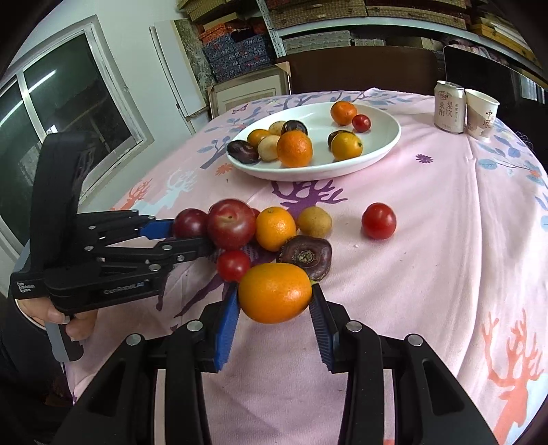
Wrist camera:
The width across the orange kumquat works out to 4 centimetres.
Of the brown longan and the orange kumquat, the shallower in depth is the orange kumquat.
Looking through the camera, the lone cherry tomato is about 15 centimetres away.
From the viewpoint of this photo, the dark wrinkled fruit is 15 centimetres away.
